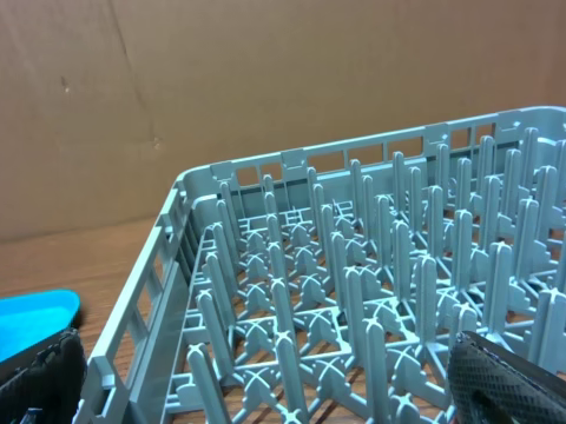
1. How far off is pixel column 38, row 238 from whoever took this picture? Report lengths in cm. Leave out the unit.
63.4
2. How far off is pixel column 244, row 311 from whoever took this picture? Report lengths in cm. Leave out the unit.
36.9
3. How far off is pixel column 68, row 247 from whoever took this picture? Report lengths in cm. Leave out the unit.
58.3
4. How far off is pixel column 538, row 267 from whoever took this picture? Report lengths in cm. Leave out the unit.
35.8
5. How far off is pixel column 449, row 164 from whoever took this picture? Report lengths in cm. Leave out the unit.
50.9
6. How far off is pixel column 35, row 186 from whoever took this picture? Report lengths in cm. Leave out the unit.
60.0
